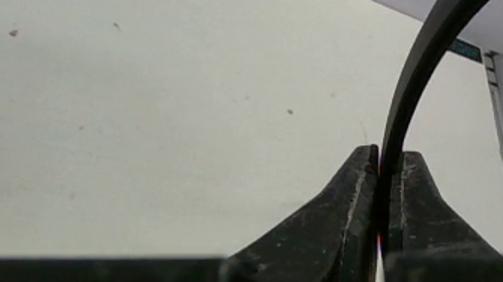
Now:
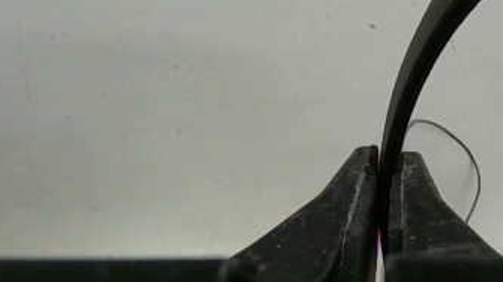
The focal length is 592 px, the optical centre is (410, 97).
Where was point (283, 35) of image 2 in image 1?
[199, 109]
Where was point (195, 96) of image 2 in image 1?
[98, 161]
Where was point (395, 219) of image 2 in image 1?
on the gripper
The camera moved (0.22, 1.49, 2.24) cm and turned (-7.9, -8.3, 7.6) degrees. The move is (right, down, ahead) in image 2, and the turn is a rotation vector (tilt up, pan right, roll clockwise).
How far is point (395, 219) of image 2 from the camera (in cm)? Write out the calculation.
Same point in image 1: it moves with the camera, so can't triangulate
Estimated depth ≈ 9.8 cm
